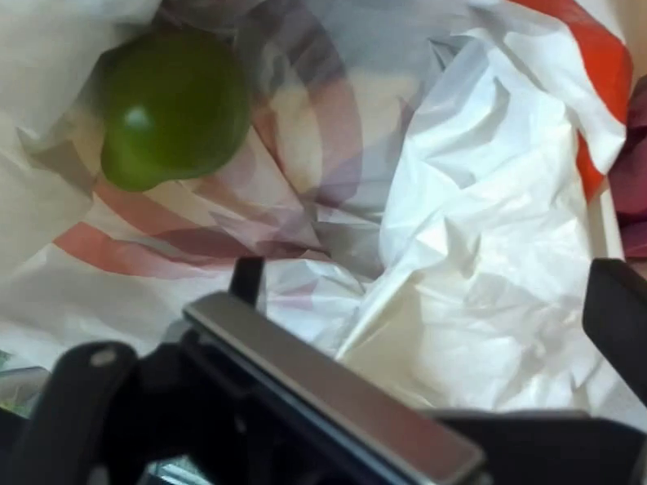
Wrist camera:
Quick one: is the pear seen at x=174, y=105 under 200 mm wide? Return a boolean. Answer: True
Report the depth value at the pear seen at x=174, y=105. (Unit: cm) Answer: About 24.9 cm
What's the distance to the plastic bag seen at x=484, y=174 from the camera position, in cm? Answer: About 26.9 cm
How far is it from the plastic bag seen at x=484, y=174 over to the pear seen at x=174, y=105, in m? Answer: About 0.139 m
